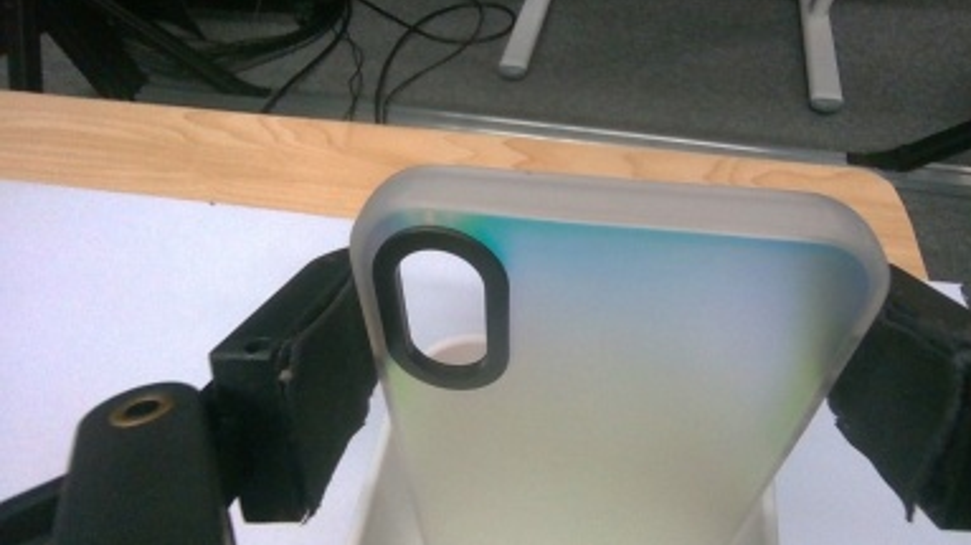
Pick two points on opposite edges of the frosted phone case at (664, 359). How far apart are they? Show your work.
Real span ≈ 6.3 cm
Edges: (379, 359), (845, 359)
Span in pixels = 845 − 379 = 466 px
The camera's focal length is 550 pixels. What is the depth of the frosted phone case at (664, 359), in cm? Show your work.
Distance = focal length × real span ÷ span in pixels = 550 × 6.3 ÷ 466 = 7.4 cm
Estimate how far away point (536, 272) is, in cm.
6.8
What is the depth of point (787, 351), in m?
0.072
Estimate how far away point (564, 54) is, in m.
1.457
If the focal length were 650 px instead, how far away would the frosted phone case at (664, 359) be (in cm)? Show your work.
Distance = focal length × real span ÷ span in pixels = 650 × 6.3 ÷ 466 = 8.8 cm
